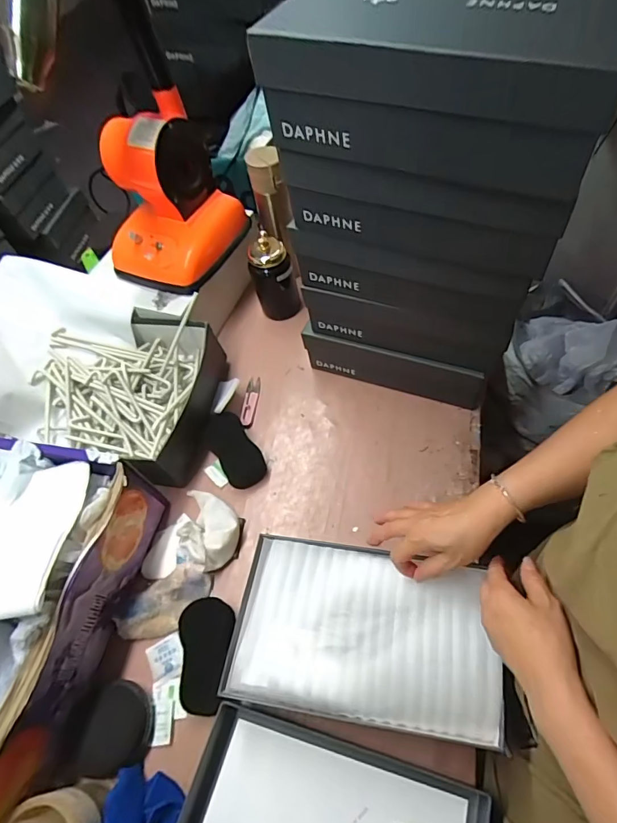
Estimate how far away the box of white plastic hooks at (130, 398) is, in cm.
71.6
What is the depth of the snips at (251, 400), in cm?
75.5
